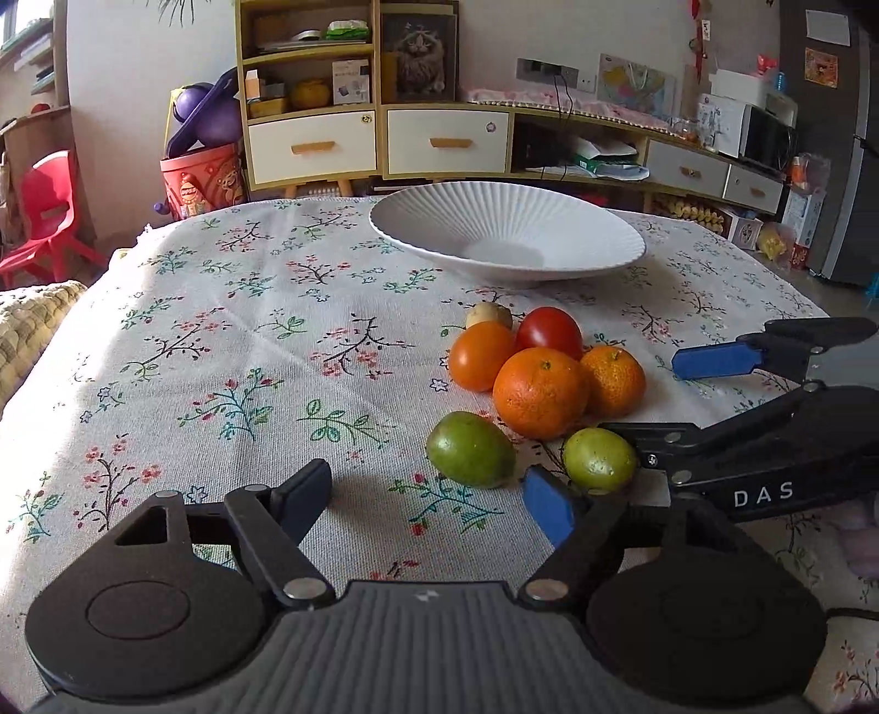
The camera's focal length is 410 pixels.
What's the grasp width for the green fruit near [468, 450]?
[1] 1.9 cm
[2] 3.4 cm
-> 2
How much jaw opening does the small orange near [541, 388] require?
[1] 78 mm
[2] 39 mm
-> 2
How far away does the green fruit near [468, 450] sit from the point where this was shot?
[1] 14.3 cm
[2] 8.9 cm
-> 1
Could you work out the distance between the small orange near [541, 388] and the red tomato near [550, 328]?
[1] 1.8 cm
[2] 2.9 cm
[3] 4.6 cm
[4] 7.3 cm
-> 3
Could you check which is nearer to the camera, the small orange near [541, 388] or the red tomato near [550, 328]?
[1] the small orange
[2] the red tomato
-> 1
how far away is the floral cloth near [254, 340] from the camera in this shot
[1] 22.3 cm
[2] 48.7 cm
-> 1
